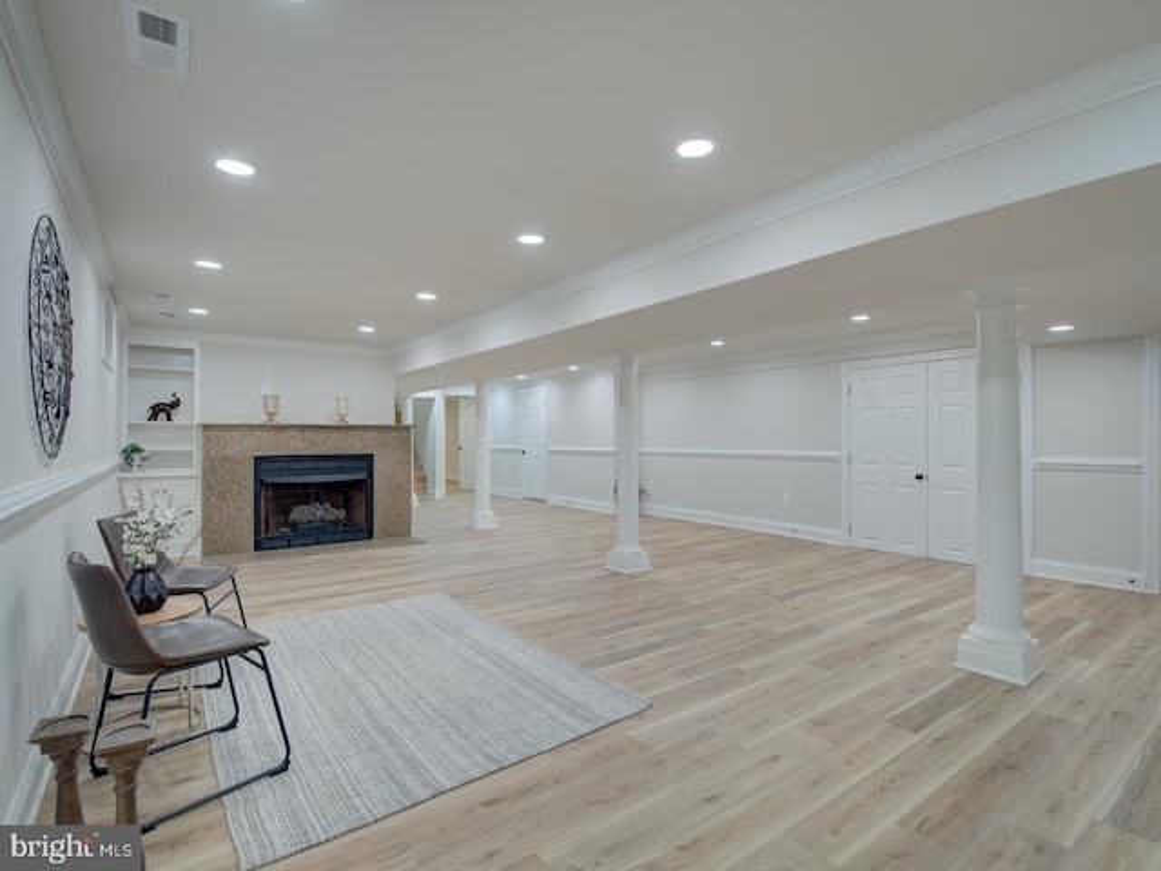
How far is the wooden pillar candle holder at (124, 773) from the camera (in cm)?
144.5
